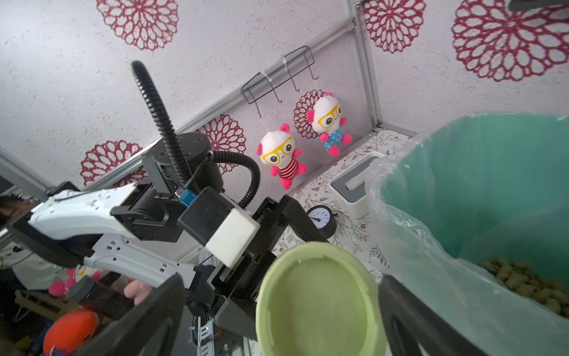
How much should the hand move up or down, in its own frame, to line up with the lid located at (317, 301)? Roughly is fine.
29 mm down.

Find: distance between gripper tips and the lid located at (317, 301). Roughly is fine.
37 mm.

